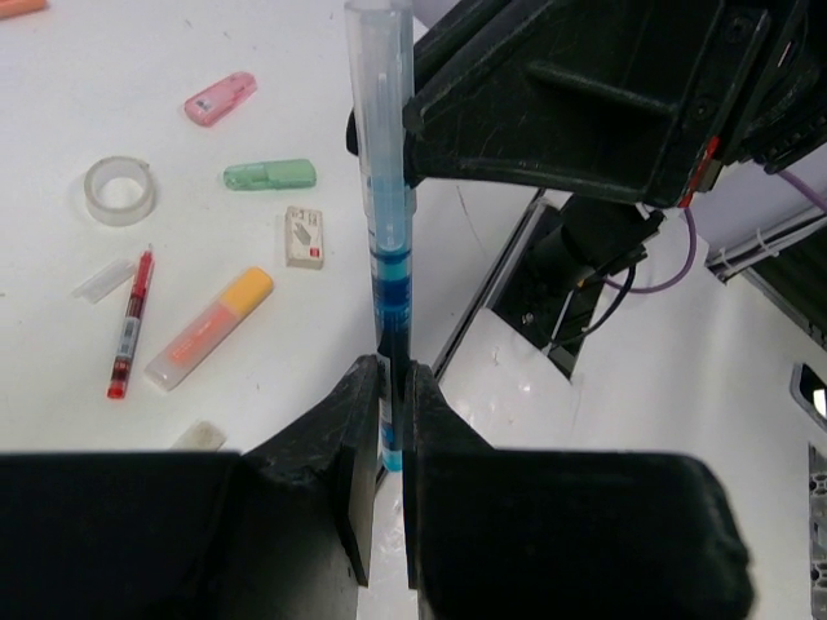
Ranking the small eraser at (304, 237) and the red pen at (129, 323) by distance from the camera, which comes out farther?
The small eraser, it's more distant.
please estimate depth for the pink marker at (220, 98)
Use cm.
Roughly 46.8 cm.
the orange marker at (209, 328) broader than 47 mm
No
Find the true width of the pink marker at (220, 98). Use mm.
29 mm wide.
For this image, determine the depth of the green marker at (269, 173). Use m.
About 0.459 m from the camera.
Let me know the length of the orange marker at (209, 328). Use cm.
My estimate is 11.6 cm.
